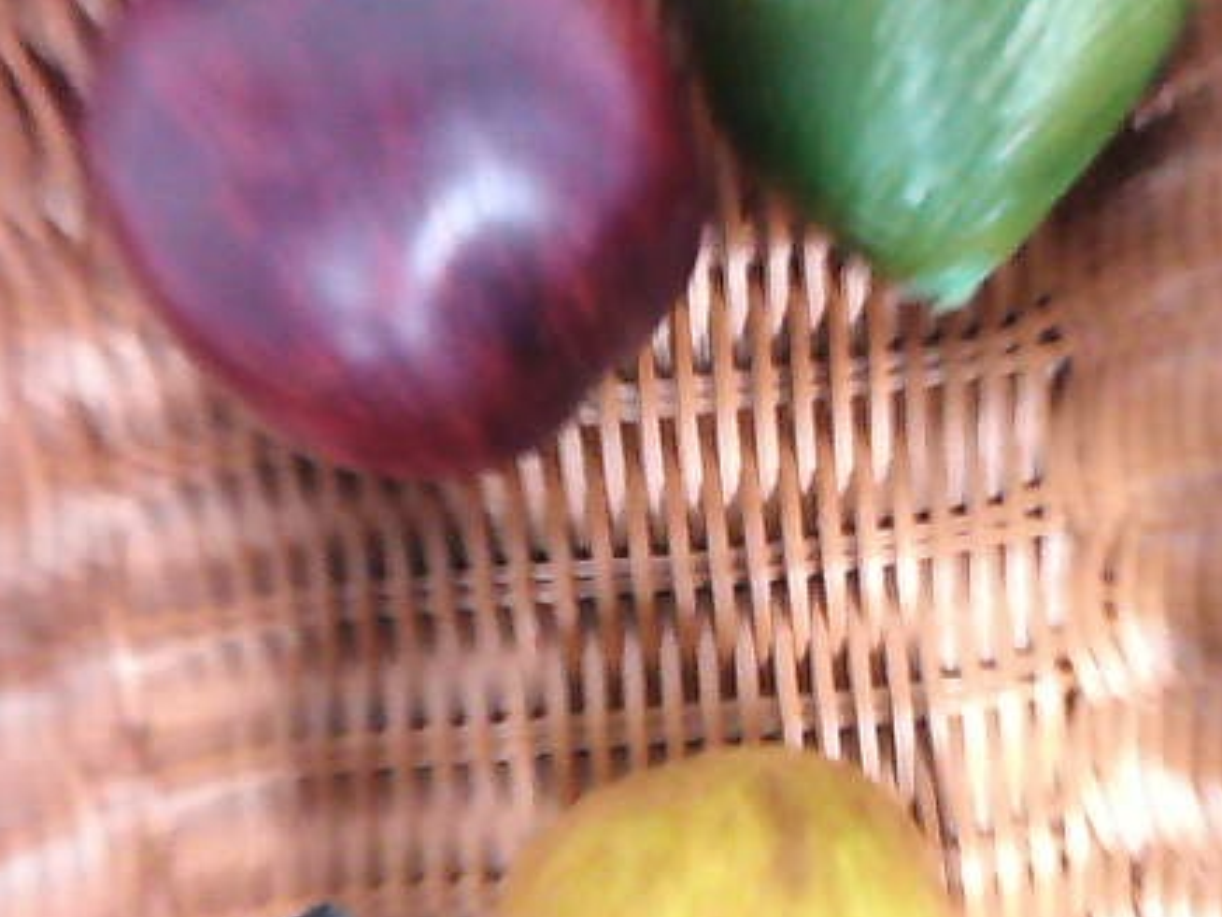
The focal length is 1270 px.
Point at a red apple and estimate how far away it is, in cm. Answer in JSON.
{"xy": [399, 178], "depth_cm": 11.7}
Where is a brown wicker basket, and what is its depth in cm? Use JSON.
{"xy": [1139, 562], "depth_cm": 16.3}
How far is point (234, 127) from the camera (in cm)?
11.6
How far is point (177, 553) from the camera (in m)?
0.18
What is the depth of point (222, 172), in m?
0.12
